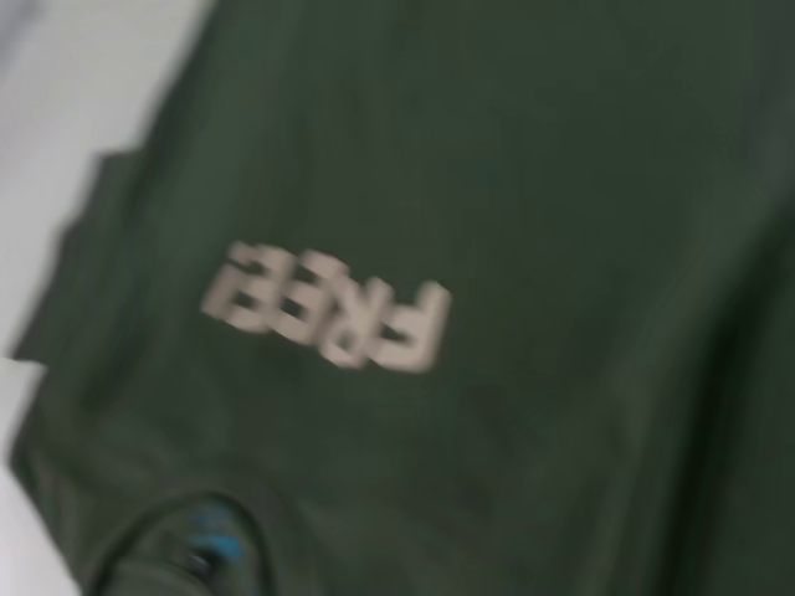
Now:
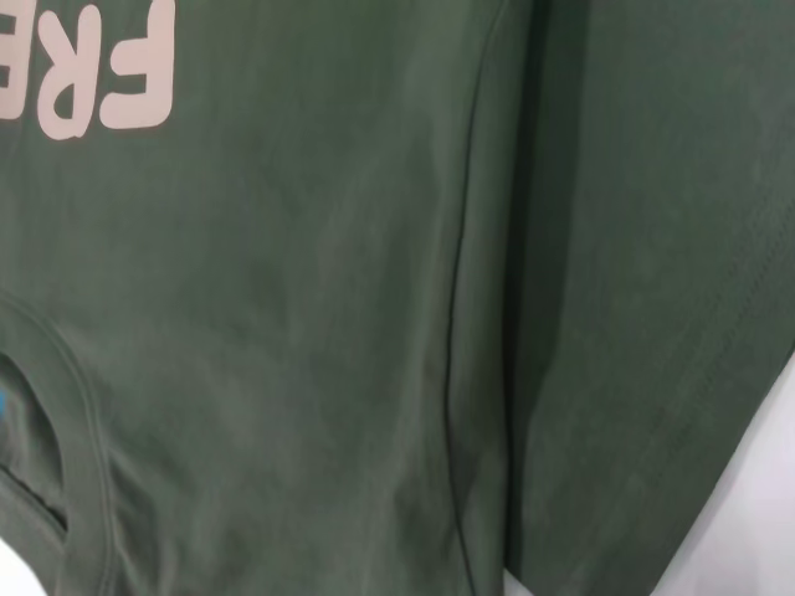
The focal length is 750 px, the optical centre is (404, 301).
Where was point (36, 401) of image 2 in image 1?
[267, 559]
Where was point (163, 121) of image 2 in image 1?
[423, 371]
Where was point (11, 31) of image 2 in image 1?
[317, 286]
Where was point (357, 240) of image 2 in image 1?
[559, 492]
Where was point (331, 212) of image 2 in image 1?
[541, 466]
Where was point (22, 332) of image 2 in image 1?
[271, 501]
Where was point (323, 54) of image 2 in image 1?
[555, 354]
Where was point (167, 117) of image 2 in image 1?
[427, 369]
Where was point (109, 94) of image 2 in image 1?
[386, 344]
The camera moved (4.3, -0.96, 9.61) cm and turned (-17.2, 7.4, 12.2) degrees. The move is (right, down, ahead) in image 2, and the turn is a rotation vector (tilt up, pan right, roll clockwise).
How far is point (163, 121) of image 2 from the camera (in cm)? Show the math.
In image 1: (423, 371)
Lens distortion: small
Corrected for the turn = (423, 371) rotated by (17.2, -7.4, -12.2) degrees = (316, 149)
Parallax in x = 316 − 163 = 153 px
Pixels from centre = 316 − 404 = -88 px
Depth = (focal length × move right − pixels from centre × move ahead) / parallax = (750 × 4.3 − (-88) × 9.61) / 153 = (3225 − (-845.68)) / 153 = 4070.68 / 153 = 26.6 cm
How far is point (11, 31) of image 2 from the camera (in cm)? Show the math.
In image 1: (317, 286)
Lens distortion: small
Corrected for the turn = (317, 286) rotated by (17.2, -7.4, -12.2) degrees = (183, 82)
Parallax in x = 183 − 11 = 172 px
Pixels from centre = 183 − 404 = -221 px
Depth = (focal length × move right − pixels from centre × move ahead) / parallax = (750 × 4.3 − (-221) × 9.61) / 172 = (3225 − (-2123.81)) / 172 = 5348.81 / 172 = 31.1 cm
